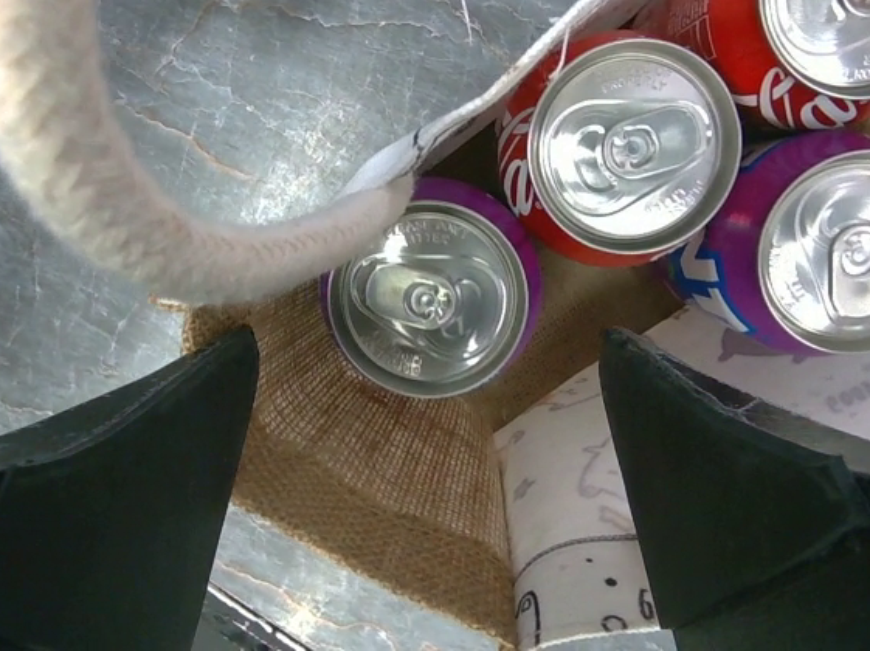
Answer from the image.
[INFO] left/right shift for the beverage @ x=621, y=140: 50 mm to the right
[INFO] finger-to-purple can @ x=430, y=313 gap: 14 mm
[INFO] the beverage @ x=621, y=140 depth from viewpoint: 153 mm
